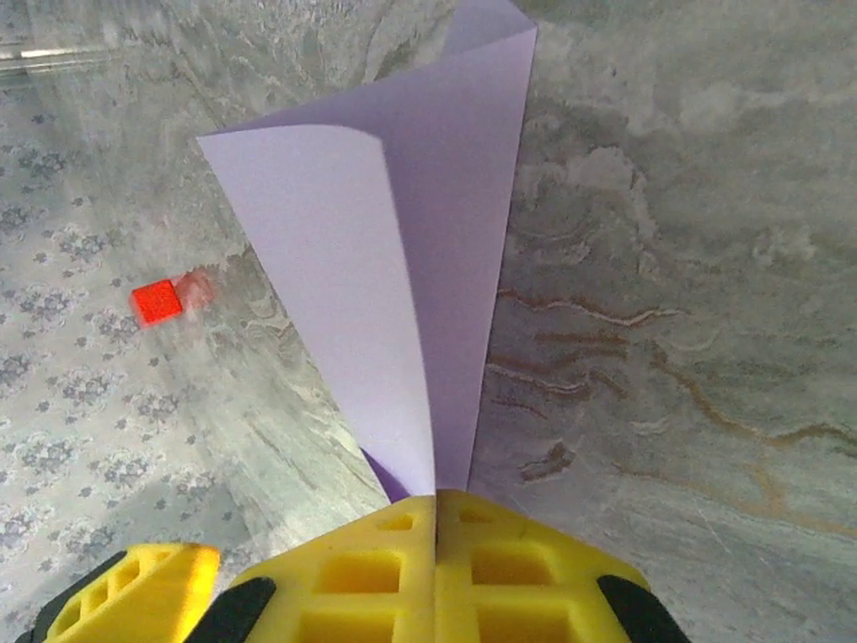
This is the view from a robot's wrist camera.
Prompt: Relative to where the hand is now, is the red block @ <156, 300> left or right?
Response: left

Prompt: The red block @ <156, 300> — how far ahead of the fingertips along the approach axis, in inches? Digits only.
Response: 12.7

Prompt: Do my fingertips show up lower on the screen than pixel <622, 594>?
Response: no

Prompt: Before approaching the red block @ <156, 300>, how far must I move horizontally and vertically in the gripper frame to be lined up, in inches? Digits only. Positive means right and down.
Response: [-8.8, 3.7]

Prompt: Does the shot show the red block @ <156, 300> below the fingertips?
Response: no

